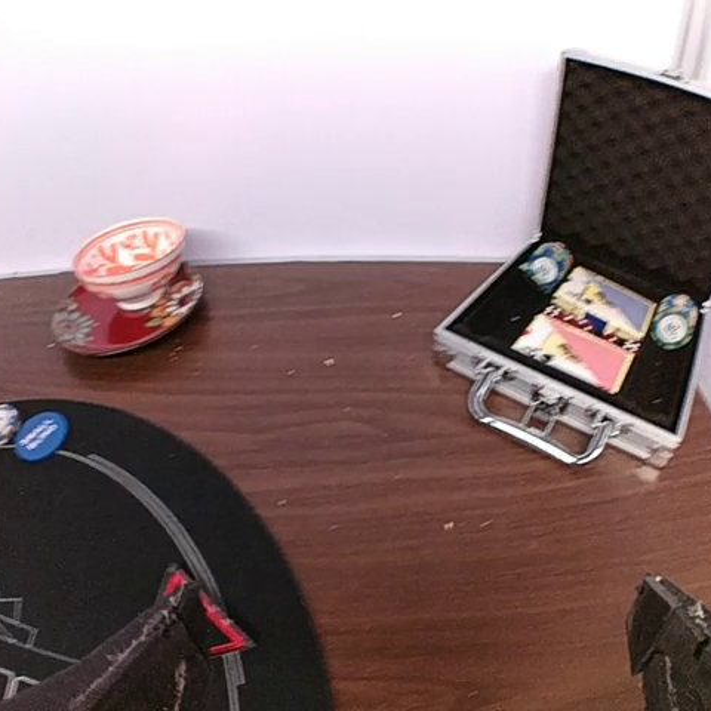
Under 73 centimetres from my fingertips to the blue round disc? (Y/N) Answer: Y
